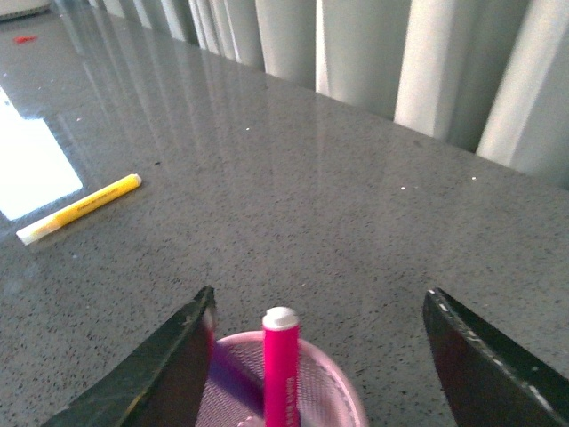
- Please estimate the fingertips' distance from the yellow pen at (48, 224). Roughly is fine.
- I estimate 375 millimetres.
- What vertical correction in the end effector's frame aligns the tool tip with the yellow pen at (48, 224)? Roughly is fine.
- You'd move 123 millimetres down.
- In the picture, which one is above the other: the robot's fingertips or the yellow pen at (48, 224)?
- The yellow pen at (48, 224) appears above the robot's fingertips in the picture.
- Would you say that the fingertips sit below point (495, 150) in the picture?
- Yes.
